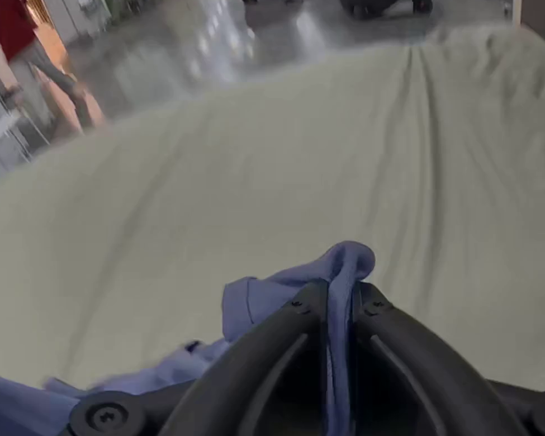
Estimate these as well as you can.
Prompt: How far off is the spot at pixel (211, 264) from the spot at pixel (77, 176) (centimeters)?
Response: 53.1 cm.

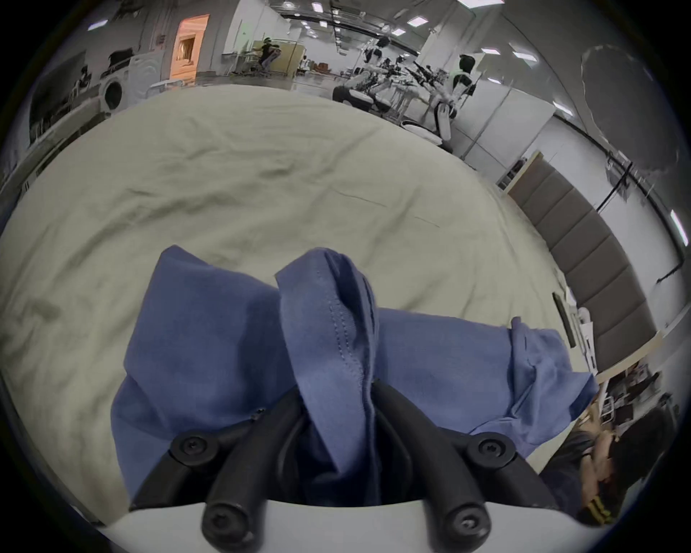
Prompt: How far off is the spot at pixel (379, 128) from the spot at pixel (388, 148) (centimeters)?
Response: 20.6 cm.

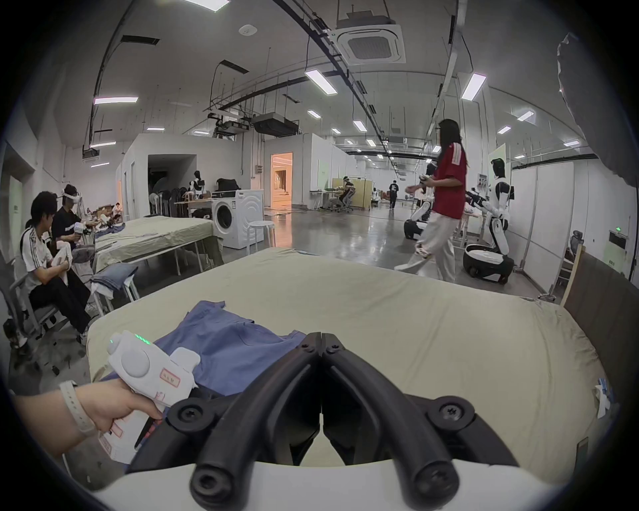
Prompt: How far off is the spot at pixel (346, 195) from the spot at pixel (366, 233) (centimeters)?
Response: 325.4 cm.

